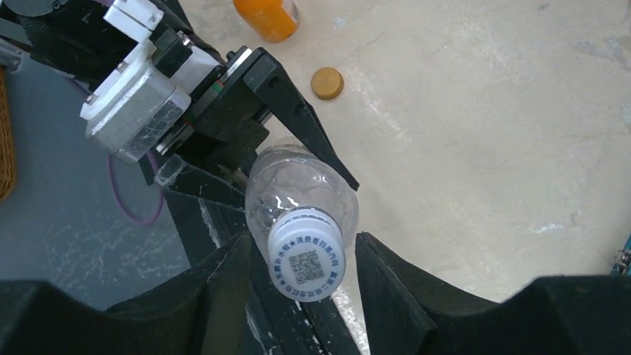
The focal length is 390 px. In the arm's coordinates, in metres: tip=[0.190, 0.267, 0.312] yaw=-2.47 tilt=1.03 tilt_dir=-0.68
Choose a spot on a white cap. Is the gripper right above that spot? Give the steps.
White cap: at (306, 241)
Where the gripper would land: (302, 241)
Gap right in the image ≈ 0.005 m
Gap up in the image ≈ 0.000 m
Image right, in the arm's axes = (cos(yaw), sin(yaw)) = (cos(-2.47), sin(-2.47)) = (-0.783, -0.622)
Image up, in the arm's axes = (-sin(yaw), cos(yaw)) = (0.622, -0.783)
Move = gap right × image right + gap up × image up = 0.005 × (-0.783, -0.622) + 0.000 × (0.622, -0.783) = (-0.004, -0.003) m
New position = tip + move = (0.190, 0.267) + (-0.004, -0.003) = (0.186, 0.264) m
Distance to move = √((-0.004)² + (-0.003)²) = 0.005 m
Lined up (within 0.02 m)? 0.005 < 0.02, so yes
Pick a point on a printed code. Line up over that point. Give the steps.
Printed code: at (306, 265)
Where the gripper would land: (302, 241)
Gap right in the image ≈ 0.004 m
Gap up in the image ≈ -0.008 m
Image right, in the arm's axes = (cos(yaw), sin(yaw)) = (cos(-2.47), sin(-2.47)) = (-0.783, -0.622)
Image up, in the arm's axes = (-sin(yaw), cos(yaw)) = (0.622, -0.783)
Move = gap right × image right + gap up × image up = 0.004 × (-0.783, -0.622) + (-0.008) × (0.622, -0.783) = (-0.008, 0.004) m
New position = tip + move = (0.190, 0.267) + (-0.008, 0.004) = (0.182, 0.271) m
Distance to move = √((-0.008)² + 0.004²) = 0.009 m
Lined up already (within 0.02 m)? 0.009 < 0.02, so yes
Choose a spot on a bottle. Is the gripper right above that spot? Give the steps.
Bottle: at (284, 183)
Where the gripper would land: (302, 241)
Gap right in the image ≈ -0.021 m
Gap up in the image ≈ 0.028 m
Image right, in the arm's axes = (cos(yaw), sin(yaw)) = (cos(-2.47), sin(-2.47)) = (-0.783, -0.622)
Image up, in the arm's axes = (-sin(yaw), cos(yaw)) = (0.622, -0.783)
Move = gap right × image right + gap up × image up = -0.021 × (-0.783, -0.622) + 0.028 × (0.622, -0.783) = (0.034, -0.009) m
New position = tip + move = (0.190, 0.267) + (0.034, -0.009) = (0.224, 0.258) m
Distance to move = √(0.034² + (-0.009)²) = 0.035 m
Lined up (within 0.02 m)? 0.035 ≥ 0.02, so no
